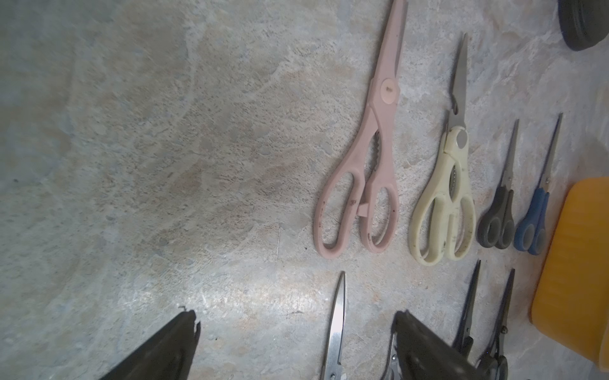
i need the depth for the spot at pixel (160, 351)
Around 2.7 inches.
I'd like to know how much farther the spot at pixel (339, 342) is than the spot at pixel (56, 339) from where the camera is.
Around 2.6 inches.
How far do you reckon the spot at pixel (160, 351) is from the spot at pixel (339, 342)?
Around 5.7 inches.
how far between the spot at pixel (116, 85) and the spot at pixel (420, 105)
Around 8.2 inches.
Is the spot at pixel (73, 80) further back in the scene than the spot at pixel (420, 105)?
No.
